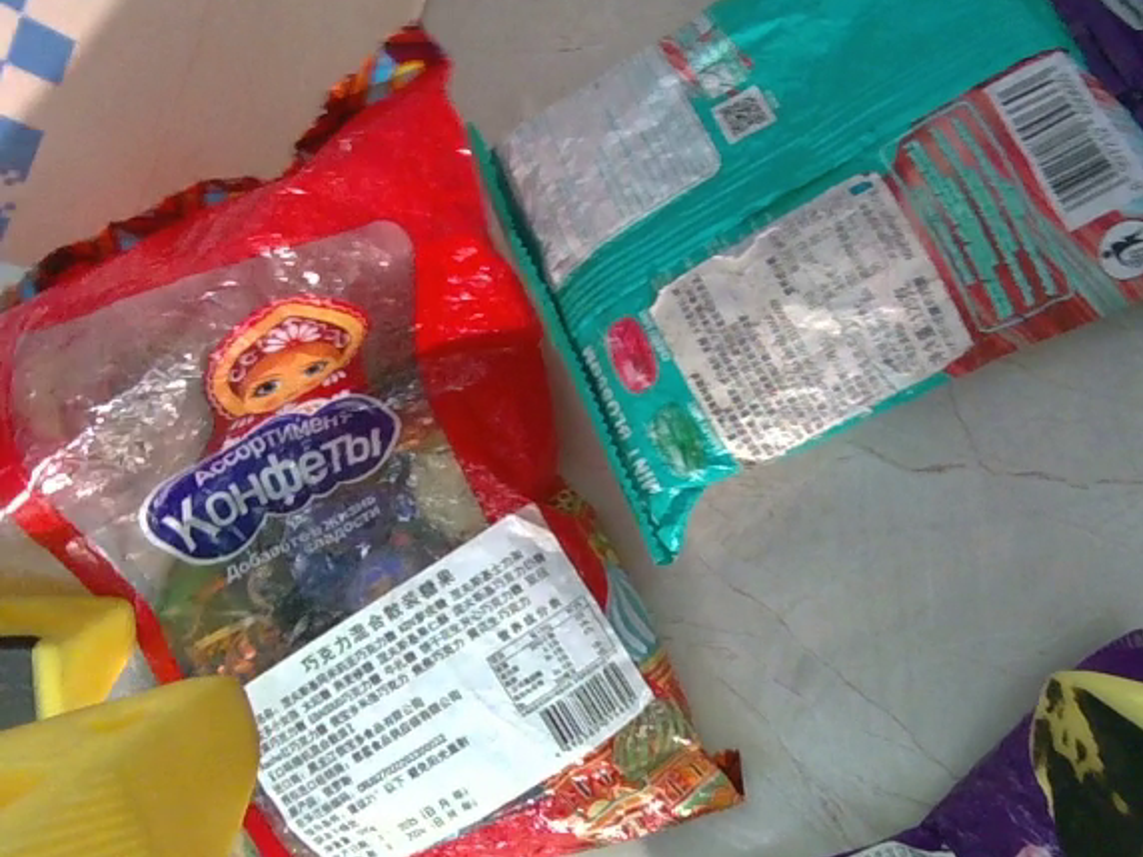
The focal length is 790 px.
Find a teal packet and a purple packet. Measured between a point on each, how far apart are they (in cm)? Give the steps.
Teal packet: pixel (864, 186), depth ≈ 17.3 cm
Purple packet: pixel (988, 842), depth ≈ 17.0 cm
Gap in the image plane ≈ 14.6 cm
Depth gap = 17.3 − 17.0 = 0.3 cm
Distance = √(gap in the image plane² + depth gap²) = √(14.6² + 0.3²) = 14.6 cm
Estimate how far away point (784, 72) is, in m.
0.19
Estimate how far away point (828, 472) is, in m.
0.21
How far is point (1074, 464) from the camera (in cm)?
18.6
